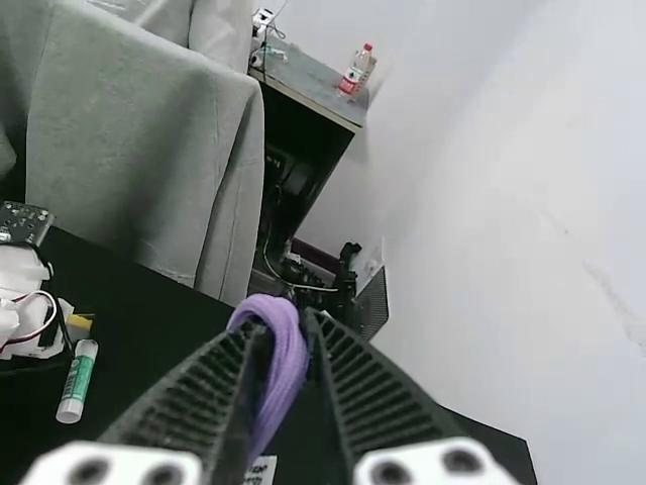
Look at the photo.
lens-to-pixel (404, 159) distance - 208.7 cm
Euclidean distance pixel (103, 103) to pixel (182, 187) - 14.7 cm
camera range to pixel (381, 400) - 9.1 cm
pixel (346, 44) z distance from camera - 198.8 cm
